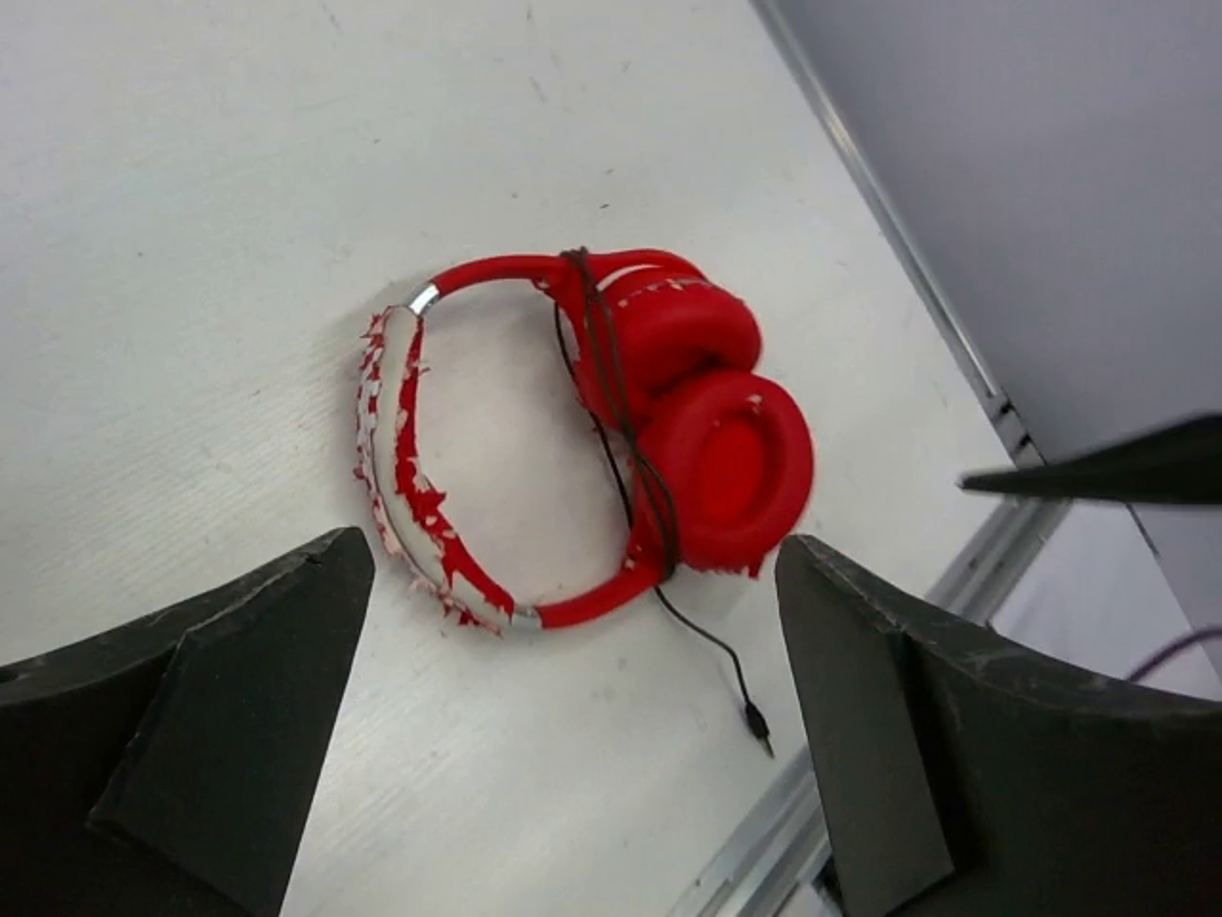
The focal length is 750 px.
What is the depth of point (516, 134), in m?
0.38
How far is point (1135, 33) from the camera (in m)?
0.41
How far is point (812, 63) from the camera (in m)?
0.51
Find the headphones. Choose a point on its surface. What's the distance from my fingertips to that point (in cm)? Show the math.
Where the fingertips would meet: pixel (569, 550), depth: about 14.9 cm
Headphones: pixel (715, 434), depth: about 33.9 cm
Forward = object depth - fingertip depth = 33.9 - 14.9 = 19.0 cm
Right of the fingertips: about 5.9 cm
Down from the fingertips: about -3.1 cm
Straight-line distance = sqrt(forward^2 + right^2 + down^2) = sqrt(19.0^2 + 5.9^2 + (-3.1)^2) = 20.1 cm
